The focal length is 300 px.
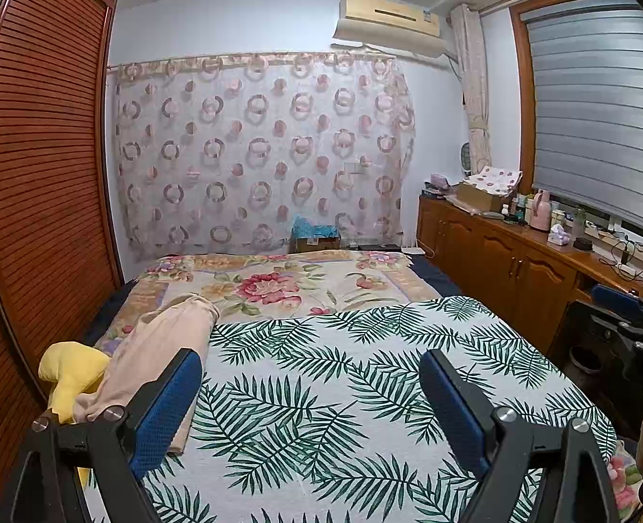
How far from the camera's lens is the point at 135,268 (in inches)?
80.70

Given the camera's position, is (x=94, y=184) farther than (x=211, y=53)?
No

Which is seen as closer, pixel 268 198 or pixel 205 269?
pixel 205 269

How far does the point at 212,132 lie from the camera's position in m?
1.859

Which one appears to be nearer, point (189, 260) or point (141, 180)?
point (189, 260)

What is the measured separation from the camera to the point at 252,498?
21.1 cm

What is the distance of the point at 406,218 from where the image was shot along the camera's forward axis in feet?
7.777

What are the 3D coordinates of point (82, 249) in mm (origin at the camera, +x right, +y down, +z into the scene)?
(-898, -60, 849)

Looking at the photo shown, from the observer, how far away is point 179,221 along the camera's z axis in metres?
2.018

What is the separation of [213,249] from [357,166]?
1.254 meters

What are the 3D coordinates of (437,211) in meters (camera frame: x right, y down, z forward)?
(0.888, -0.382, 2.117)

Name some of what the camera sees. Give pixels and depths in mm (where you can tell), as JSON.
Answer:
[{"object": "beige garment", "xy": [159, 351], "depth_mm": 338}, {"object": "yellow garment", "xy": [70, 375], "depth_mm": 364}, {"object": "louvred wooden wardrobe", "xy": [29, 183]}, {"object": "palm-leaf sheet", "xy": [340, 413], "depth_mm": 323}]

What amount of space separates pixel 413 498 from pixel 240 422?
0.214 meters

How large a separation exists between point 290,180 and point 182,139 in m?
0.858

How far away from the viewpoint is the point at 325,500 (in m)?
0.216

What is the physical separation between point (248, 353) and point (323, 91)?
2.033 meters

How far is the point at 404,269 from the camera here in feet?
4.785

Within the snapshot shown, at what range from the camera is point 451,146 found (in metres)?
2.232
